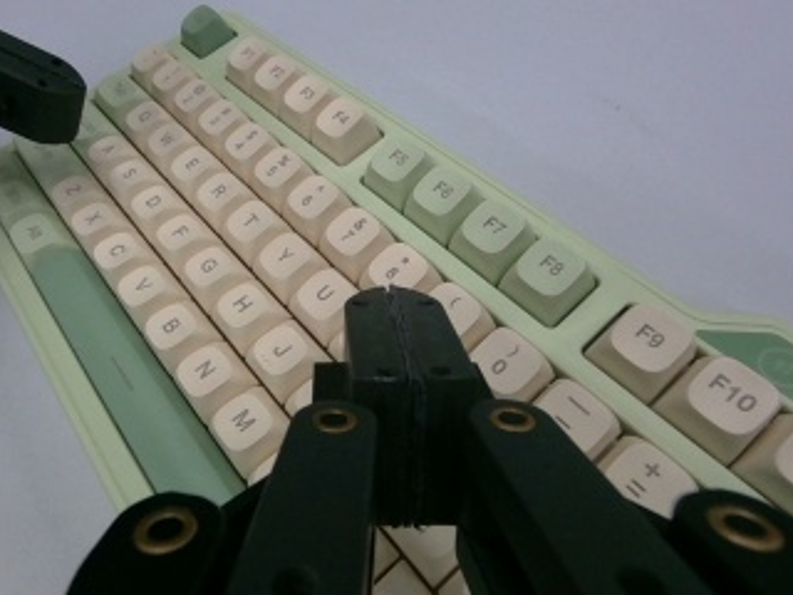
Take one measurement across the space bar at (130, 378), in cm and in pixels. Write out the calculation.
Real size ≈ 1.7 cm
Opposite edges: (101, 399), (156, 361)
Size in pixels = √((156 - 101)² + (399 - 361)²) = 67 px
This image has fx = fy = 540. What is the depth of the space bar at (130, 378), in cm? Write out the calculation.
Depth = focal length × real size / size in pixels = 540 × 1.7 / 67 = 13.7 cm
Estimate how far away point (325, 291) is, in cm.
15.4
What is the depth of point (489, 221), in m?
0.150
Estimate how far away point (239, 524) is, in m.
0.060
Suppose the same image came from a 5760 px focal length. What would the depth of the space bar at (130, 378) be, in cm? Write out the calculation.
Depth = focal length × real size / size in pixels = 5760 × 1.7 / 67 = 146.1 cm
